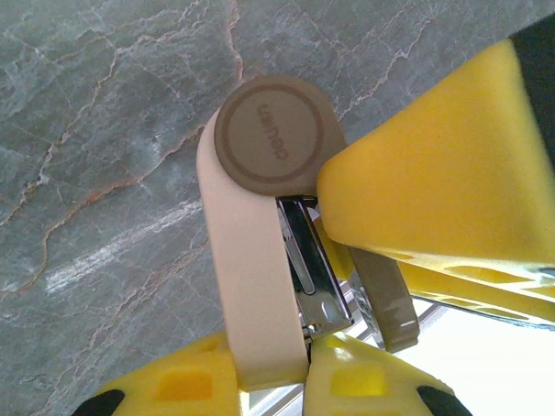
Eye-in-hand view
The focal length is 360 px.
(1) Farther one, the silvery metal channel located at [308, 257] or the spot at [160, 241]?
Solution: The spot at [160, 241].
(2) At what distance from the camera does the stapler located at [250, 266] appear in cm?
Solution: Approx. 7.1 cm.
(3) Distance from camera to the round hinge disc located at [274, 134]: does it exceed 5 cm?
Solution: Yes.
